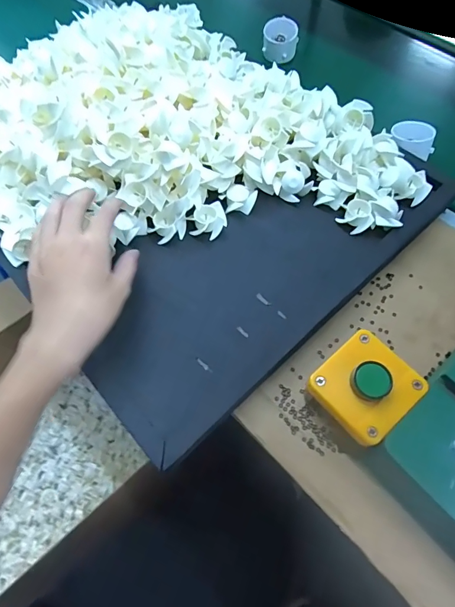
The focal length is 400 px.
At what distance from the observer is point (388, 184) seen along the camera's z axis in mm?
434

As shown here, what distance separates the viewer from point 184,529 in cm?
55.1

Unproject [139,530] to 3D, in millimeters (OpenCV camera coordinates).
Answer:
(-122, 313, 545)

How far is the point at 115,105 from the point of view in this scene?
1.299 feet

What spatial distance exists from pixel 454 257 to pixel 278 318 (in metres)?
0.201

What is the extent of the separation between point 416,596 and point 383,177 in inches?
15.16

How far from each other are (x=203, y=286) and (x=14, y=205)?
0.721ft

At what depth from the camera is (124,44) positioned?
1.409ft

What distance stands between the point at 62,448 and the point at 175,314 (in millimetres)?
784

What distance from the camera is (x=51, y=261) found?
32.4 cm

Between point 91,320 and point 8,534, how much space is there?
0.843m

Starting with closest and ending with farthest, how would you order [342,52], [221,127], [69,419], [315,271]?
[315,271] → [221,127] → [69,419] → [342,52]

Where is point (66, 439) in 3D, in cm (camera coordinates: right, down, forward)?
(-40.8, 34.5, 100.4)

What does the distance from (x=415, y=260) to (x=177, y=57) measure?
1.178ft

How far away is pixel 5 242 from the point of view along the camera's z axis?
395mm

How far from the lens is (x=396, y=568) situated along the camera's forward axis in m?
0.295

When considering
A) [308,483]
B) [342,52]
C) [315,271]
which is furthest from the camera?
[342,52]

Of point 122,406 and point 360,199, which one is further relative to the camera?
point 360,199

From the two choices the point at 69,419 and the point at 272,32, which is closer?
the point at 272,32

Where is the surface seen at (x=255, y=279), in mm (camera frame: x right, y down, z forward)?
(29, -25, 410)

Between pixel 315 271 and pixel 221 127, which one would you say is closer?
pixel 315 271

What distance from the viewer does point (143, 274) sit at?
0.420m

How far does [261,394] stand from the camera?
36.0 cm
